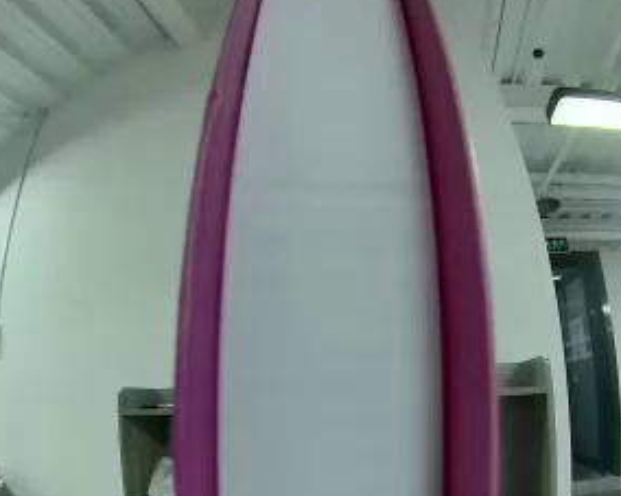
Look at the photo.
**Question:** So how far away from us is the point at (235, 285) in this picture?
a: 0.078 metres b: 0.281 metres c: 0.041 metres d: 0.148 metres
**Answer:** a

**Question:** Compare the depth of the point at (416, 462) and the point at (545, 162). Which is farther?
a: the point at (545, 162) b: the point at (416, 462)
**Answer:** a

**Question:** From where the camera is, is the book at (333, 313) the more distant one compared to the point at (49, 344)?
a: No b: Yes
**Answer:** a

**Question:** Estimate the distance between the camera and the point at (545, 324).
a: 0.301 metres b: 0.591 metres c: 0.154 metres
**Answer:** b

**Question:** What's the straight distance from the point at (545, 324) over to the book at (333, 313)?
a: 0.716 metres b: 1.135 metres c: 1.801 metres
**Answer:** a

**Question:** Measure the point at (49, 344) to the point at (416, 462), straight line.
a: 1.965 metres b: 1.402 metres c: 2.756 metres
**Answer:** b

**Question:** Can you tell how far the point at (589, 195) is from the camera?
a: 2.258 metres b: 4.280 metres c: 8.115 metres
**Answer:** a

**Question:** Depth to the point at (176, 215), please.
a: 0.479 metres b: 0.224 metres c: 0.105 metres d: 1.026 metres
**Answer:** d

